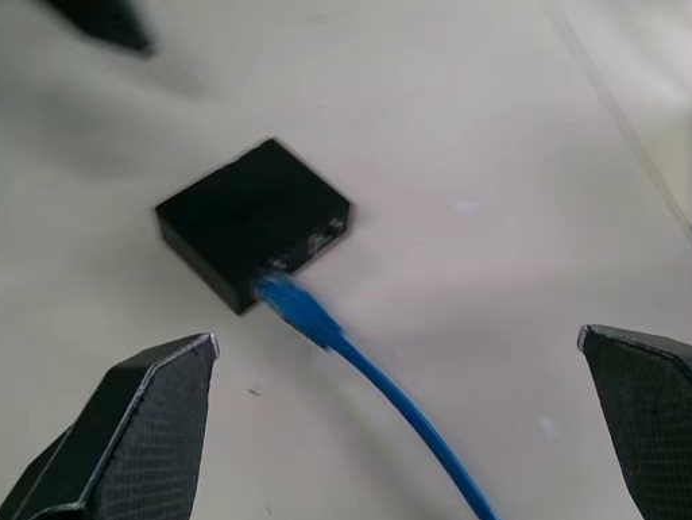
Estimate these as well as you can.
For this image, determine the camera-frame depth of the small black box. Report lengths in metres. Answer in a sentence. The photo places the small black box at a depth of 0.198 m.
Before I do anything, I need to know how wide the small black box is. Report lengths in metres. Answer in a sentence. The breadth of the small black box is about 0.061 m.
